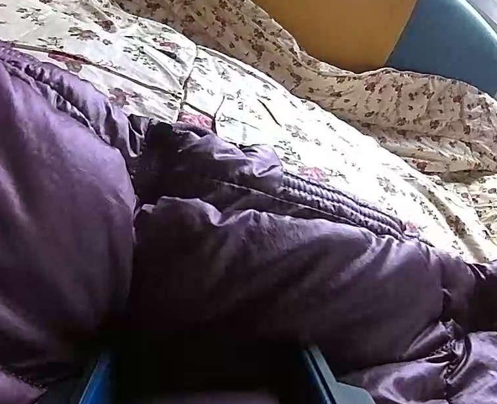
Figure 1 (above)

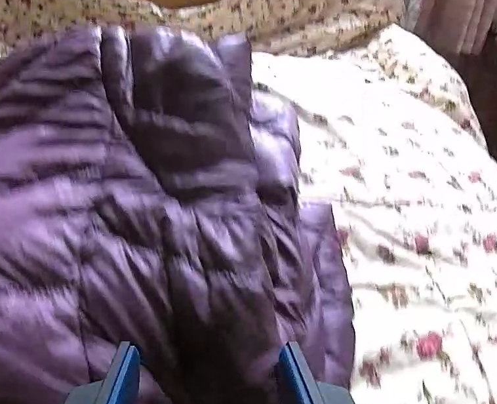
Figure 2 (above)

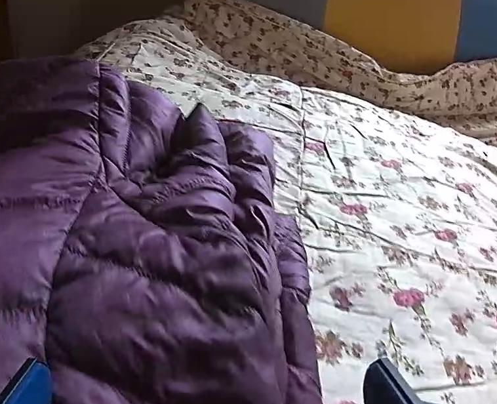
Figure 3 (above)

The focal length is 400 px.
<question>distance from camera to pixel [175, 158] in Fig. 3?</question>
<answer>21.5 cm</answer>
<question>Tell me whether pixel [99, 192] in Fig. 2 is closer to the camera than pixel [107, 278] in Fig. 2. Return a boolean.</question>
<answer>False</answer>
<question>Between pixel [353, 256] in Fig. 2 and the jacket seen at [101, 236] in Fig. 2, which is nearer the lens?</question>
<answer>The jacket seen at [101, 236] in Fig. 2</answer>
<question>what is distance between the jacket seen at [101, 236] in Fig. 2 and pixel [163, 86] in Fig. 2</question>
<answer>9.2 cm</answer>
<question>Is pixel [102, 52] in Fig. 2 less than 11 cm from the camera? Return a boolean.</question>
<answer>False</answer>
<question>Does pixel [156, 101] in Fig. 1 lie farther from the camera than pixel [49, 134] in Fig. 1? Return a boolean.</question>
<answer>True</answer>
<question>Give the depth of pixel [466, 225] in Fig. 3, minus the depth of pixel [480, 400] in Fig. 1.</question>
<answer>27.9 cm</answer>
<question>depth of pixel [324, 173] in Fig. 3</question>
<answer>41.2 cm</answer>
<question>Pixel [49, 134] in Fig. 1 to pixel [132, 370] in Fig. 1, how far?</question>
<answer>6.8 cm</answer>
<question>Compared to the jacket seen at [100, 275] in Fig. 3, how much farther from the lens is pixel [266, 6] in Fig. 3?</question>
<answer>86.9 cm</answer>
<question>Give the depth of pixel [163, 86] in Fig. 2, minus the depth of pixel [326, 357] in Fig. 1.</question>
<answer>9.5 cm</answer>
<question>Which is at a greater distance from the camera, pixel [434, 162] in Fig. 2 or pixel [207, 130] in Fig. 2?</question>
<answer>Pixel [434, 162] in Fig. 2</answer>
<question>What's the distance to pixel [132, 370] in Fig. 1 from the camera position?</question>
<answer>10.3 cm</answer>
